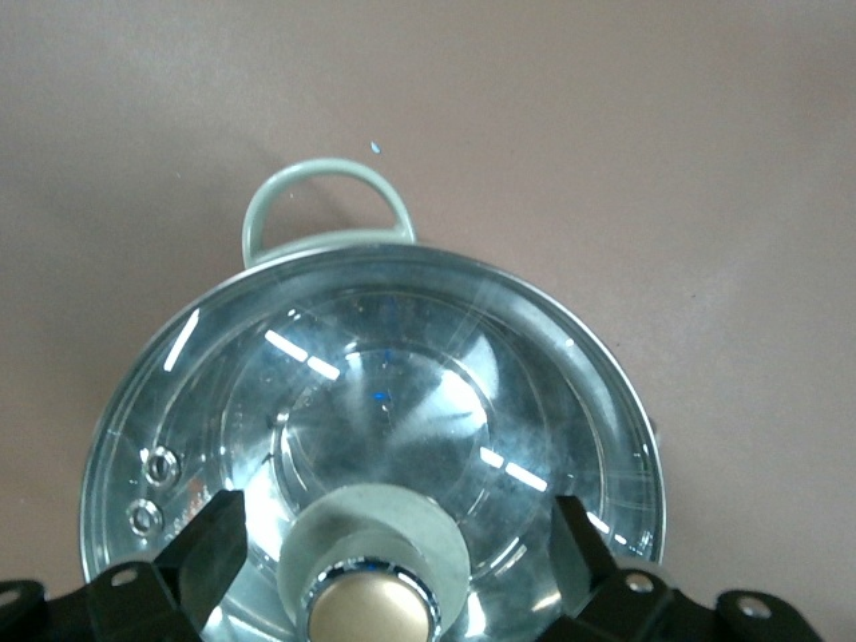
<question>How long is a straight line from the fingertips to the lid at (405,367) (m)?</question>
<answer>0.148</answer>
